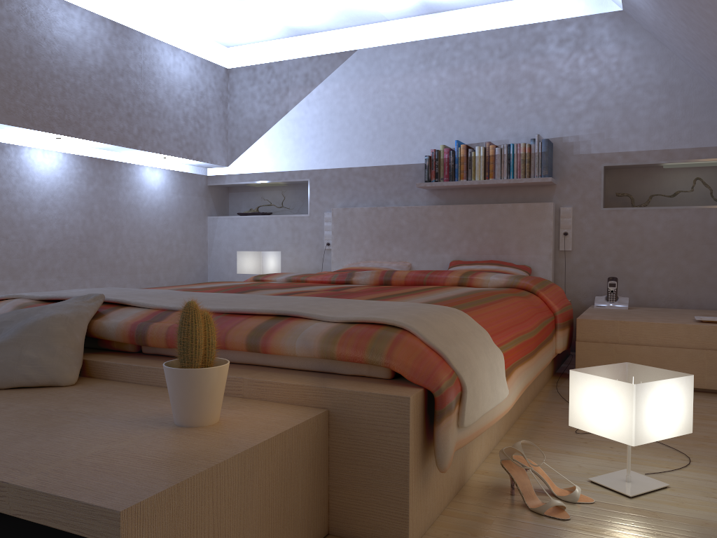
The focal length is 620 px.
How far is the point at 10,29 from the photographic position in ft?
11.5

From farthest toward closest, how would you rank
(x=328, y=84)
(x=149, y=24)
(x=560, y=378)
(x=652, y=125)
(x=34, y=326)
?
(x=328, y=84) → (x=149, y=24) → (x=652, y=125) → (x=560, y=378) → (x=34, y=326)

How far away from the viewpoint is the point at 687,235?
3.83m

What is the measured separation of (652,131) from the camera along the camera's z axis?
390cm

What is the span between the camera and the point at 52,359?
173 centimetres

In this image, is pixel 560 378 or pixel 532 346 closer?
pixel 532 346

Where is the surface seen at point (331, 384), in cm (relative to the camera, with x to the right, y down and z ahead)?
(-7, 28, 152)

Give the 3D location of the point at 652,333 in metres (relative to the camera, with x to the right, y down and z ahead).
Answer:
(1.46, 0.32, 3.08)

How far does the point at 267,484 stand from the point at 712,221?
11.5 feet

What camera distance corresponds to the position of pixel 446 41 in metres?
4.45

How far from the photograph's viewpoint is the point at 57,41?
379 centimetres

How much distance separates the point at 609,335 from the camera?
125 inches

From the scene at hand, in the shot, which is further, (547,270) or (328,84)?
(328,84)

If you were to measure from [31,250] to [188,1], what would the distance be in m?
1.98

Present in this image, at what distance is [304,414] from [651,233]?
321cm

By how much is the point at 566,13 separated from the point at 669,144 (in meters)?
1.10

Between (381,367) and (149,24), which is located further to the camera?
(149,24)

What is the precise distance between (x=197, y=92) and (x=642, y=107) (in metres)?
3.26

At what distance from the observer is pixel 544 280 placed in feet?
10.9

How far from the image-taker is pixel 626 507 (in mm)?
1665

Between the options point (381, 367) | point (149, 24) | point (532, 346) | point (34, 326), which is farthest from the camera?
point (149, 24)

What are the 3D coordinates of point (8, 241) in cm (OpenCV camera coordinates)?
(-212, -17, 376)

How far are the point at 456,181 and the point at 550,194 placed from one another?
2.09 feet
